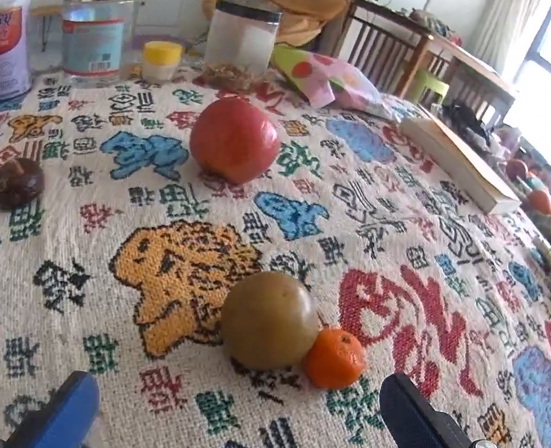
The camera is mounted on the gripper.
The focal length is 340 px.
depth at the small orange at (334,358) (centimetres)	15.8
nearer to lens (the book at (459,160) / the small yellow-lidded jar at (162,61))	small yellow-lidded jar
deeper of the surface at (202,132) and the lidded jar at (245,35)	lidded jar at (245,35)
the red pomegranate at (234,139) distance from lens (centimetres)	23.3
far object the small dark fruit at (18,183) vs the brown-green round fruit at (269,319)	small dark fruit
depth to the pink snack bag at (326,76) (centimetres)	42.8
